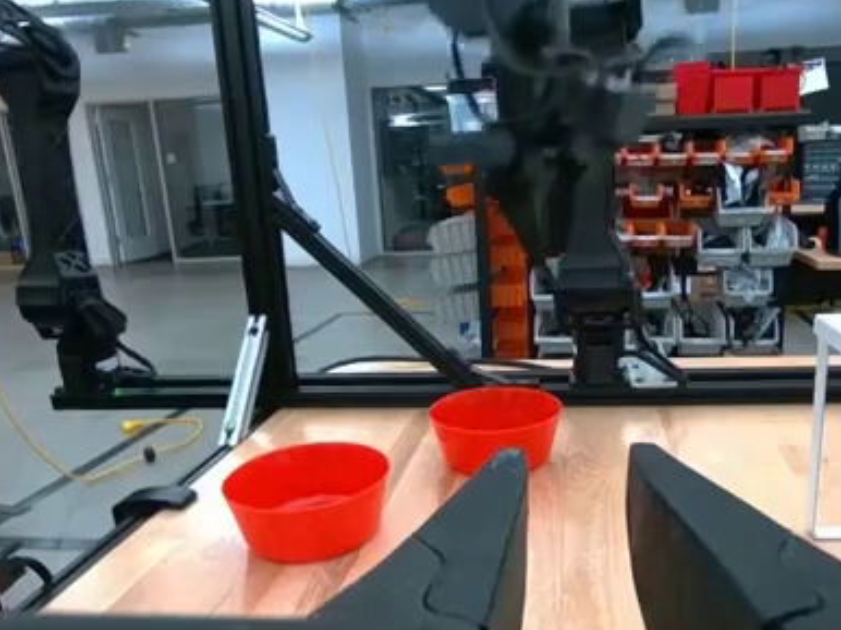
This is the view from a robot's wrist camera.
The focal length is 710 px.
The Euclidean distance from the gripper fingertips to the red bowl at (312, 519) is 39.0 cm.
